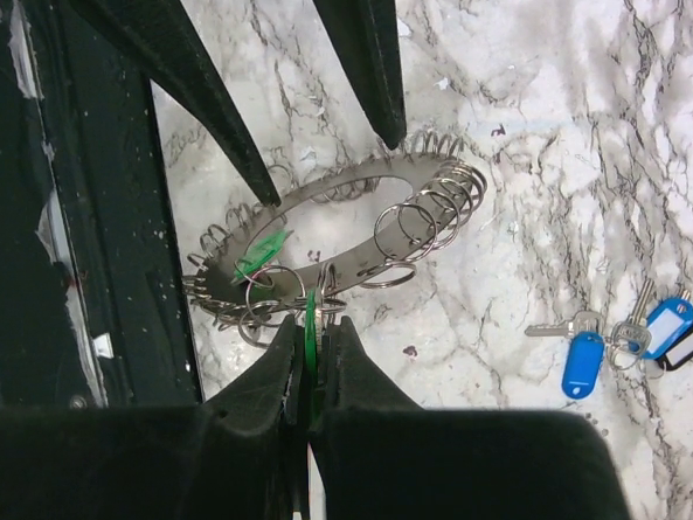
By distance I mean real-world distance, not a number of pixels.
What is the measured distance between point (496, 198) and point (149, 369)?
25.2 cm

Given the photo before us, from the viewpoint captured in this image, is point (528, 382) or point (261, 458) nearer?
point (261, 458)

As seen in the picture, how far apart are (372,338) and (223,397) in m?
0.226

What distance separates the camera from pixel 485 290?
302 millimetres

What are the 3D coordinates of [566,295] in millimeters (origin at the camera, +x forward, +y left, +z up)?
(306, -147, -24)

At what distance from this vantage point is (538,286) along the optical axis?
11.97 inches

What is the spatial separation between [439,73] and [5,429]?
29.1cm

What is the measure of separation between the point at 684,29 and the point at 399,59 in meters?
0.283

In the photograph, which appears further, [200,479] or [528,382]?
[528,382]

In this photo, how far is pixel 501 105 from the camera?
28.6 cm

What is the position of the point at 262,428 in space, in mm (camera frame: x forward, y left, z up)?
(63, 12, -23)

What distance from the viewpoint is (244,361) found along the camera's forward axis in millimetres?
300

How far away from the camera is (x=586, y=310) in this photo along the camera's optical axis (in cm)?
30.8

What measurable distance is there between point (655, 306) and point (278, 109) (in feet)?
0.928

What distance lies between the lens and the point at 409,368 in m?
0.307

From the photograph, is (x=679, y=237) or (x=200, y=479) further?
(x=679, y=237)

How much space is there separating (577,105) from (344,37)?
232 millimetres

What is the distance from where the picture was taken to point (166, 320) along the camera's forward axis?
29.4cm

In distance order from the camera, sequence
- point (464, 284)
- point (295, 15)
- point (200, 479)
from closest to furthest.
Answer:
point (200, 479)
point (295, 15)
point (464, 284)

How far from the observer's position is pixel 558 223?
29.9 cm

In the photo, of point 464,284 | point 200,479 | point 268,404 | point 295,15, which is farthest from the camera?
point 464,284

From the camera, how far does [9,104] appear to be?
0.267 meters

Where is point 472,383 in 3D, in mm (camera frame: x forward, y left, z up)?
(311, -86, -85)
